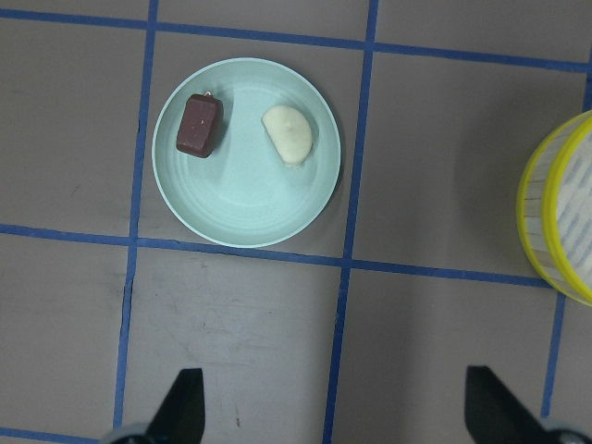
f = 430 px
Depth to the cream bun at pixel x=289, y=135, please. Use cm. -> 43.5 cm
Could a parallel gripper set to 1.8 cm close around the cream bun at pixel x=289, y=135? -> no
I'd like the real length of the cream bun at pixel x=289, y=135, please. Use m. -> 0.062 m
